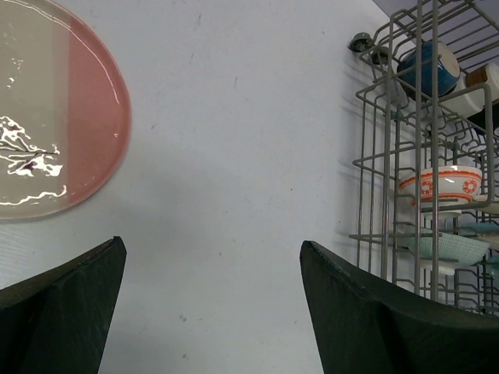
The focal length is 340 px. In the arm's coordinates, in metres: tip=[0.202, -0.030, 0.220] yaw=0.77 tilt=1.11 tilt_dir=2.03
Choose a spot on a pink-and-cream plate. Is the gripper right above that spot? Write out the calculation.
Pink-and-cream plate: pixel (43, 108)
Spot straight below the gripper: (105, 248)
Error right in the image ~ -0.066 m
Error up in the image ~ 0.126 m
Image right, in the arm's axes = (cos(yaw), sin(yaw)) = (cos(0.77), sin(0.77)) = (0.718, 0.696)
Image up, in the arm's axes = (-sin(yaw), cos(yaw)) = (-0.696, 0.718)
Move = error right * image right + error up * image up = -0.066 * (0.718, 0.696) + 0.126 * (-0.696, 0.718) = (-0.135, 0.045) m
Goal = tip + move = (0.202, -0.030) + (-0.135, 0.045) = (0.067, 0.015) m
Distance to move = sqrt((-0.135)**2 + 0.045**2) = 0.142 m
Lined up (within 0.02 m)? 0.142 >= 0.02, so no
